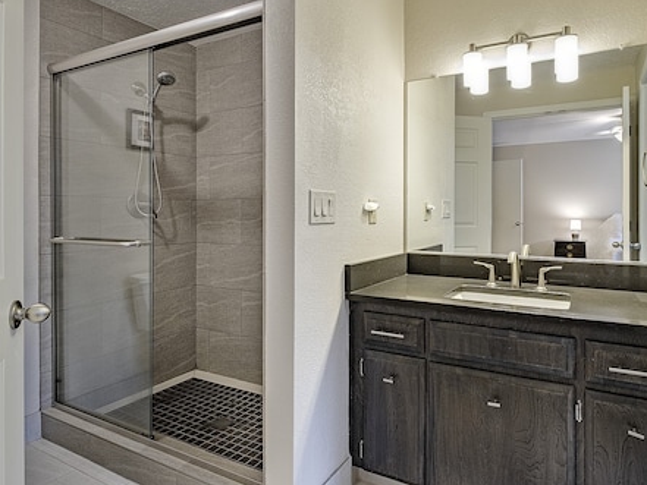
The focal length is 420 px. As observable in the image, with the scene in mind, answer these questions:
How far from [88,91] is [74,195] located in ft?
1.84

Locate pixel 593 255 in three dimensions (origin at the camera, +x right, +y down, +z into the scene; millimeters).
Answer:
(1246, 62, 1825)

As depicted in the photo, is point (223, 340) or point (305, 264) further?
point (223, 340)

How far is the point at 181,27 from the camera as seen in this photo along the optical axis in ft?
6.23

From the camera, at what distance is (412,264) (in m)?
2.28

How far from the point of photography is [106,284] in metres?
2.50

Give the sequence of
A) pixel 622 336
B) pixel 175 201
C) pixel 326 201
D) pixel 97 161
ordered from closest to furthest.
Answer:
pixel 622 336 < pixel 326 201 < pixel 97 161 < pixel 175 201

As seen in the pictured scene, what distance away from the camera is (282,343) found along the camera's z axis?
1.57 metres

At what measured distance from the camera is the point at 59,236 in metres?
2.47

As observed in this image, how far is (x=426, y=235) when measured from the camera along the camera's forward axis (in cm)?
227

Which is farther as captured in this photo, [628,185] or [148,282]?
[148,282]

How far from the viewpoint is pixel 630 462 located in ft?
4.17

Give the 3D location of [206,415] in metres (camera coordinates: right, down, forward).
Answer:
(-0.64, 0.96, 2.54)

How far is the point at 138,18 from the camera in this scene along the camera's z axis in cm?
273

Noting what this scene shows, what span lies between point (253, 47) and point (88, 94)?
3.25 feet

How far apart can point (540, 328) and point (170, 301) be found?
2337 millimetres

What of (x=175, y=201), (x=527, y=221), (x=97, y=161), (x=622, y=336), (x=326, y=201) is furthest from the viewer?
(x=175, y=201)

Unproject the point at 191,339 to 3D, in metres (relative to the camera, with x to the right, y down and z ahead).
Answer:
(-0.89, 0.66, 3.11)

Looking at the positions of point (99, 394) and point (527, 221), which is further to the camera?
point (99, 394)

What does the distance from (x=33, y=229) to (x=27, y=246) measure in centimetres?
9

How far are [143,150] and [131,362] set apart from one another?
3.82ft

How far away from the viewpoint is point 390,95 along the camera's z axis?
2122 mm

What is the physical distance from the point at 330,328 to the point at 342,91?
3.22 feet
